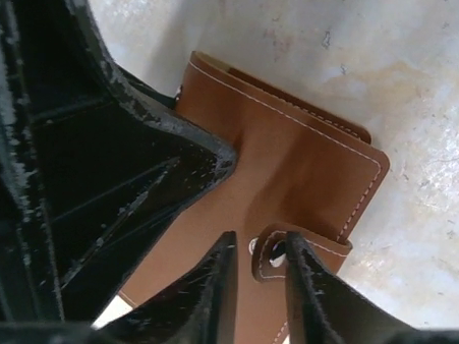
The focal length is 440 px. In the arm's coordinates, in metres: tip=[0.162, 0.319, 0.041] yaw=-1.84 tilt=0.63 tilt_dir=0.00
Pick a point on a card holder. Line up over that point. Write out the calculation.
Card holder: at (310, 169)
Where the gripper would land: (268, 228)
Offset right in the picture: about 0.015 m
Offset up in the picture: about 0.022 m
Picture right, in the arm's axes = (cos(yaw), sin(yaw)) = (cos(-1.84), sin(-1.84)) = (-0.266, -0.964)
Picture up, in the arm's axes = (-sin(yaw), cos(yaw)) = (0.964, -0.266)
Move = offset right * picture right + offset up * picture up = 0.015 * (-0.266, -0.964) + 0.022 * (0.964, -0.266) = (0.017, -0.020) m
Target = tip + move = (0.162, 0.319) + (0.017, -0.020) = (0.179, 0.299) m
Distance to move = sqrt(0.017^2 + (-0.020)^2) = 0.026 m
Lined up already (within 0.02 m)? 0.026 >= 0.02, so no
